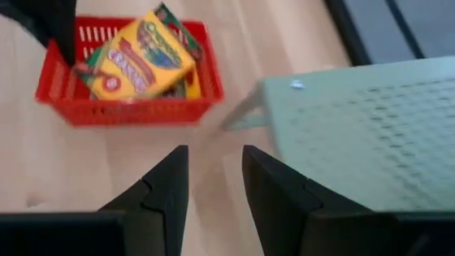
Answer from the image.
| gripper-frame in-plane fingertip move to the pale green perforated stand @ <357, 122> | 116 millimeters right; 22 millimeters down |
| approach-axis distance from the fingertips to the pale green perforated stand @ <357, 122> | 93 millimeters |
